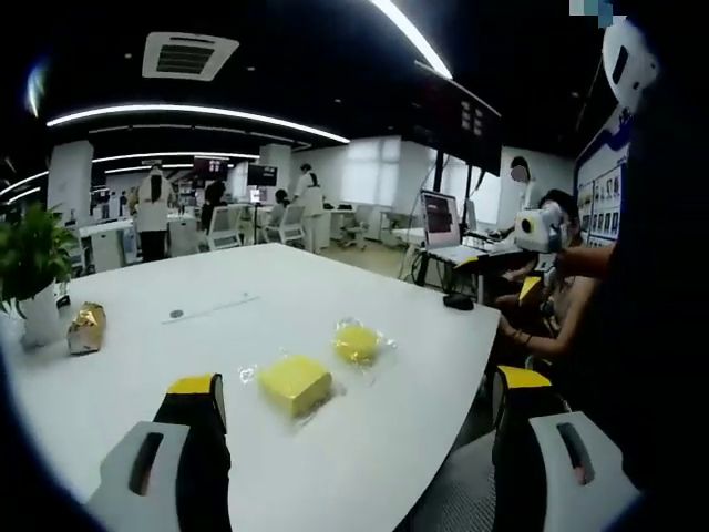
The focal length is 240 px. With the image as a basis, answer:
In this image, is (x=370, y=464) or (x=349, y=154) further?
(x=349, y=154)

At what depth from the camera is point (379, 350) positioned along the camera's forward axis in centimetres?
43.7

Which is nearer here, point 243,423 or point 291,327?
point 243,423

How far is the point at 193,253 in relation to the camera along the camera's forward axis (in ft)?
8.124

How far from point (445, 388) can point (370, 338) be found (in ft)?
0.535

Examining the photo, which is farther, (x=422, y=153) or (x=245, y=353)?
(x=422, y=153)

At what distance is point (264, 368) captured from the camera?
34.6 centimetres

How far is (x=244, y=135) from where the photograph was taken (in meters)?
5.036

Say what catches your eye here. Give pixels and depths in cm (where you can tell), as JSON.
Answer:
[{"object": "round block", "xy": [356, 341], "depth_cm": 39.6}, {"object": "table", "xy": [366, 444], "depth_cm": 23.0}, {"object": "potted plant", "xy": [33, 273]}, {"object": "square yellow block", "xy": [295, 382], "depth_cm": 28.0}, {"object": "counter", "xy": [222, 333], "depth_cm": 41.7}]

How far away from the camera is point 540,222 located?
0.880ft

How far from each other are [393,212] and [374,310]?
15.500 feet

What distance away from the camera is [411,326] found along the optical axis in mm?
537

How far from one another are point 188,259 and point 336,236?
429.9 cm

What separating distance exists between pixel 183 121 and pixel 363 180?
177.62 inches

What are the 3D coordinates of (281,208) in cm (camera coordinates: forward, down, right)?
(309.4, -80.0, -107.4)

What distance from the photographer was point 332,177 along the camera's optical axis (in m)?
5.814

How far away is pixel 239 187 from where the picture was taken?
19.953 ft

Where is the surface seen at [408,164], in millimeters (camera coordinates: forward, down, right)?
(4753, -2235, 1087)
